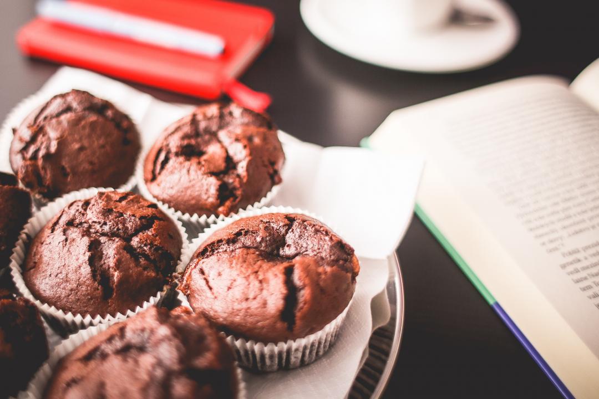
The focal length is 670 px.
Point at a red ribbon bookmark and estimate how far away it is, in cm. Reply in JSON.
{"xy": [247, 96], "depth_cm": 39.0}
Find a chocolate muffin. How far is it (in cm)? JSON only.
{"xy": [271, 276], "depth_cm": 25.5}
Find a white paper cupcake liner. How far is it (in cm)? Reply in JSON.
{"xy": [51, 310], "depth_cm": 26.7}
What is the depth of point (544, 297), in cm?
29.2
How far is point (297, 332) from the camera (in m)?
0.26
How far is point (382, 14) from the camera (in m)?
0.43
